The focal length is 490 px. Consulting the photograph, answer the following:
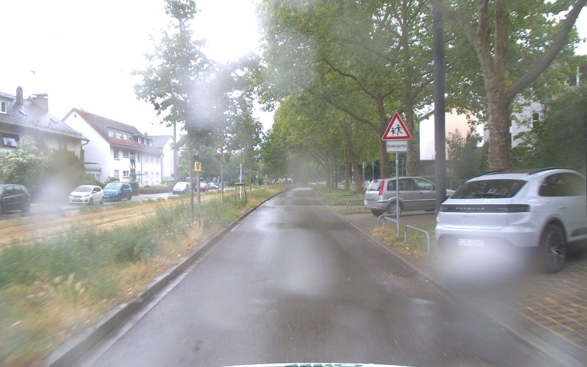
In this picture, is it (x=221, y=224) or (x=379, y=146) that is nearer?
(x=379, y=146)

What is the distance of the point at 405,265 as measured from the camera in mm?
9676

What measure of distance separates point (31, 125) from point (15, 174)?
11345mm

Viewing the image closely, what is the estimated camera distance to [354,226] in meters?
17.3

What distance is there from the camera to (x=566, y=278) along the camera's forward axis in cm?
741

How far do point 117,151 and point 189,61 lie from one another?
5760cm

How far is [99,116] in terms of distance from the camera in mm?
72795

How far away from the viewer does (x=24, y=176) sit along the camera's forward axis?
1425 inches

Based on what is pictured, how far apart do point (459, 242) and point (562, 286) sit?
1.68 m

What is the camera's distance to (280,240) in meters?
12.9

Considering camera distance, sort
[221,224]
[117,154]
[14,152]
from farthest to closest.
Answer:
1. [117,154]
2. [14,152]
3. [221,224]

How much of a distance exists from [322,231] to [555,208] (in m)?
7.29

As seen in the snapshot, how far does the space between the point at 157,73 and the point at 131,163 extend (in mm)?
60565

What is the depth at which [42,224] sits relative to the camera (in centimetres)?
1833

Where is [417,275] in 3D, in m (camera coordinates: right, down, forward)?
(2.09, 1.59, 8.66)

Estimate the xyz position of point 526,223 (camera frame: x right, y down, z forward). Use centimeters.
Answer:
(356, 64, 770)

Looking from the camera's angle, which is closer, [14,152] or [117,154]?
[14,152]

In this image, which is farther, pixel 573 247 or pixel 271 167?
pixel 271 167

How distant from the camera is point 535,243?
7.67m

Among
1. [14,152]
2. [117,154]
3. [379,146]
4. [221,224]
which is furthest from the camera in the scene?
[117,154]

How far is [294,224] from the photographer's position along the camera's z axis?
58.3ft

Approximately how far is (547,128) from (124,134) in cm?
6556

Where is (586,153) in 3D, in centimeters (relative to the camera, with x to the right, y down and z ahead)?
(929, -83, 1590)
